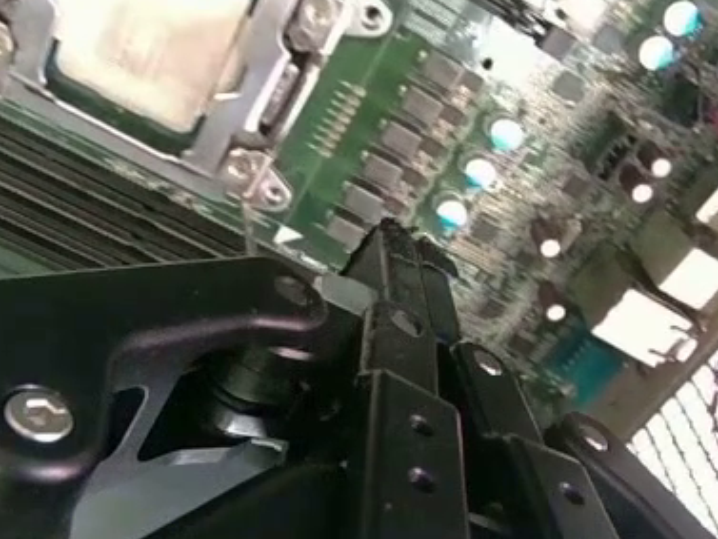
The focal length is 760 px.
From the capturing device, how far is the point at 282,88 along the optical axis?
198 millimetres

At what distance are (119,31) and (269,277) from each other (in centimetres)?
11.0

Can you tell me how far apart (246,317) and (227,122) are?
113 millimetres

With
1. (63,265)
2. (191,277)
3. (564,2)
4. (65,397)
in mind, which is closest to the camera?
(65,397)

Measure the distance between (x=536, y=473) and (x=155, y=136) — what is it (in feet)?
0.49

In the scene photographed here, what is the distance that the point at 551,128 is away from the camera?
0.21 m

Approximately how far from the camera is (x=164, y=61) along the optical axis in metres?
0.19

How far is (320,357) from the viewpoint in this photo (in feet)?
0.36

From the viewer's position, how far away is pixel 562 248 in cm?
22.0

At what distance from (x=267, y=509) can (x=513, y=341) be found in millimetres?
174

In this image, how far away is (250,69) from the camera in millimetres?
194

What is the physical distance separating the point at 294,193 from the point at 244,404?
0.12 m

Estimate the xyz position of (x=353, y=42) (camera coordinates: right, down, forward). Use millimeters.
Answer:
(-2, -58, 198)

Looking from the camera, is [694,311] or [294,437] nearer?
[294,437]

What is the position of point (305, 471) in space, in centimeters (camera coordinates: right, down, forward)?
(-0.6, 2.3, 8.4)

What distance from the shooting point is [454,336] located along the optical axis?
0.13m

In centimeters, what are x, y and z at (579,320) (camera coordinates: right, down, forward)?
(6.8, 1.6, 23.4)

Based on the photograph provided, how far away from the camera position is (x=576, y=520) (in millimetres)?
86

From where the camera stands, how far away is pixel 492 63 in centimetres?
19.9

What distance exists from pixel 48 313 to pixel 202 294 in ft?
0.07

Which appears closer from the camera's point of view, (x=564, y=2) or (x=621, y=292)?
(x=564, y=2)

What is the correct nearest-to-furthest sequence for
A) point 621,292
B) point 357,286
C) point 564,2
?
point 357,286 < point 564,2 < point 621,292

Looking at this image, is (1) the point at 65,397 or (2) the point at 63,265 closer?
(1) the point at 65,397
